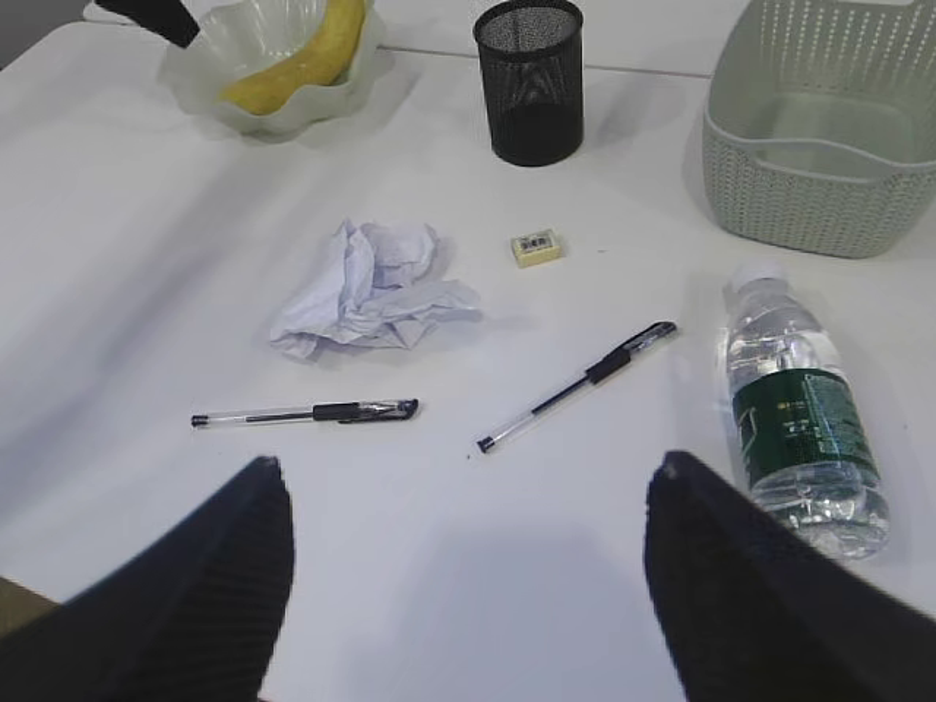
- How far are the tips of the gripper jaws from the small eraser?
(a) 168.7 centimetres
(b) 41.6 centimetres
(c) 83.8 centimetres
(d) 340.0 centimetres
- (b)
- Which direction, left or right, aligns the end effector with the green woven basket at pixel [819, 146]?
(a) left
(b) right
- (b)
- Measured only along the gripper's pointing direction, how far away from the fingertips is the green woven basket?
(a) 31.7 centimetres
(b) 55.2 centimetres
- (a)
